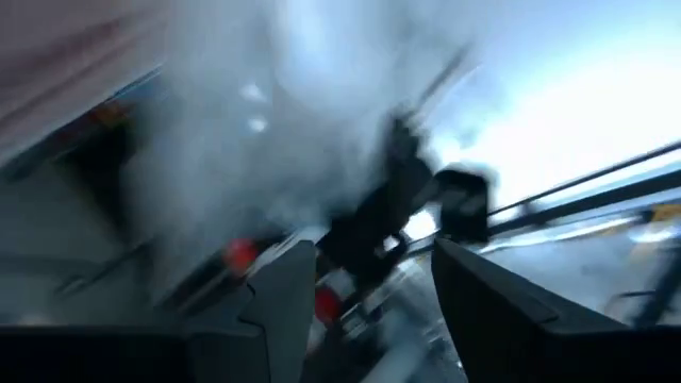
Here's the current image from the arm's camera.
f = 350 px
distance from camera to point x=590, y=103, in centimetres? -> approximately 160.0 cm
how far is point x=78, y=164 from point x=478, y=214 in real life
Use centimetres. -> approximately 365.4 cm
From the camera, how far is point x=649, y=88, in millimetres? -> approximately 1406 mm
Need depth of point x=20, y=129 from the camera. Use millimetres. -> approximately 1002 mm
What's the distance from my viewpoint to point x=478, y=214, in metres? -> approximately 0.280 m
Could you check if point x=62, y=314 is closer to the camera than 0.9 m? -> no
